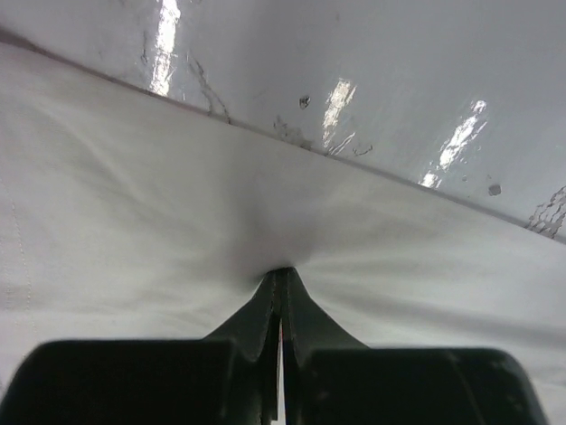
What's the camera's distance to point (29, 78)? The depth is 9.5 cm.
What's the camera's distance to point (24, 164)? The depth is 11.0 cm.
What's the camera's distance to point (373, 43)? The depth is 9.7 cm.
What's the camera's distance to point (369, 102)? The depth is 10.8 cm.
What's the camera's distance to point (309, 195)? The depth is 12.3 cm.
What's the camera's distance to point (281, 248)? The depth is 13.5 cm.
